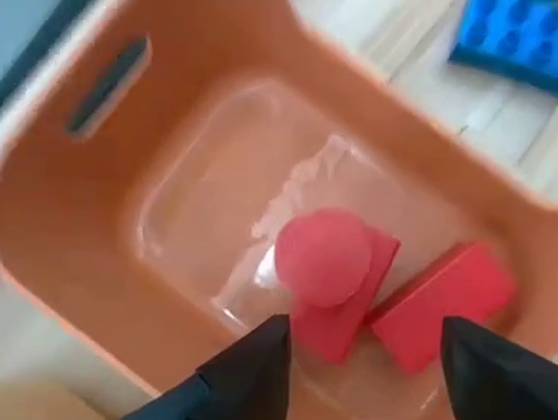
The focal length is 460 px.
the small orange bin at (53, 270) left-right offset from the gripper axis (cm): left by 10.9
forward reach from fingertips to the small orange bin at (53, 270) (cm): 5.7
